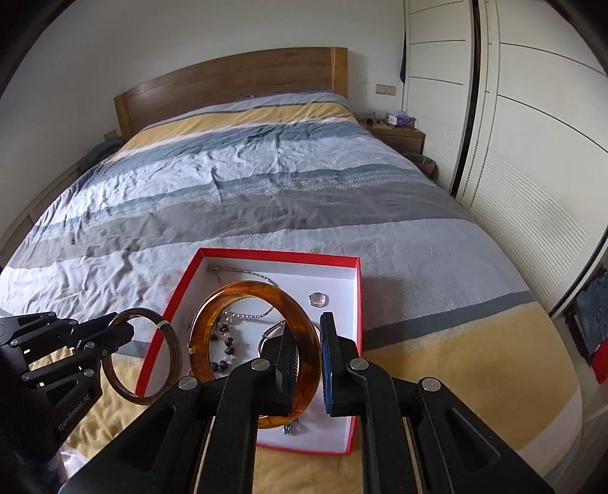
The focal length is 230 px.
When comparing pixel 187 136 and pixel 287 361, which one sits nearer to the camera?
pixel 287 361

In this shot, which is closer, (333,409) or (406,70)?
(333,409)

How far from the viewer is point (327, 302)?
26.5 cm

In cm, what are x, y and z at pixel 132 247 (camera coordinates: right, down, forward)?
(-34.0, -2.1, 35.7)

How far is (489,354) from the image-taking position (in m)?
0.192

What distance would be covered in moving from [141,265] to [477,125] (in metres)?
1.470

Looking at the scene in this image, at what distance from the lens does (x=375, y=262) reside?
1.002 feet

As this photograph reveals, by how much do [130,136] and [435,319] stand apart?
2.244 meters

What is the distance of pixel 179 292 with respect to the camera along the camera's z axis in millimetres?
243

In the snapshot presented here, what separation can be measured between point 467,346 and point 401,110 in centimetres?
197.7

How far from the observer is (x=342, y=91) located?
1370 millimetres

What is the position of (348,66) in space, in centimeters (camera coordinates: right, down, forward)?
(28.9, -143.3, 129.1)

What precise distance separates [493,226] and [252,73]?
177.2 centimetres

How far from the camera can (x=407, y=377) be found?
192mm

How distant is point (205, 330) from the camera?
11.4 cm

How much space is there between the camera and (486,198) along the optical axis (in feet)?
3.039

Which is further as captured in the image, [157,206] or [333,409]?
[157,206]

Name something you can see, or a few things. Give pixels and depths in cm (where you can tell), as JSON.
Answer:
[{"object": "nightstand", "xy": [399, 133], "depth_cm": 134.8}, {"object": "thick amber bangle", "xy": [247, 293]}, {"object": "wooden headboard", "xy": [228, 80], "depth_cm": 122.4}]
